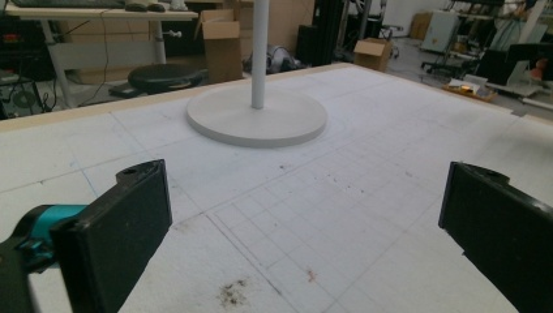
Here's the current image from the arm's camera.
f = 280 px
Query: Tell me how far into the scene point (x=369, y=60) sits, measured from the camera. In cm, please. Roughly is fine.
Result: 301 cm
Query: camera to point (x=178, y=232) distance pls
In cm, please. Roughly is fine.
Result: 22 cm
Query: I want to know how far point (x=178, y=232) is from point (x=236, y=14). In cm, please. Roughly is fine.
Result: 263 cm
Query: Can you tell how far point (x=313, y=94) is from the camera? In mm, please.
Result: 541 mm
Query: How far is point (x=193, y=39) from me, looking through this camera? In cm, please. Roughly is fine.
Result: 263 cm
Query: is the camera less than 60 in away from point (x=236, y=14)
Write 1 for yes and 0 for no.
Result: 0
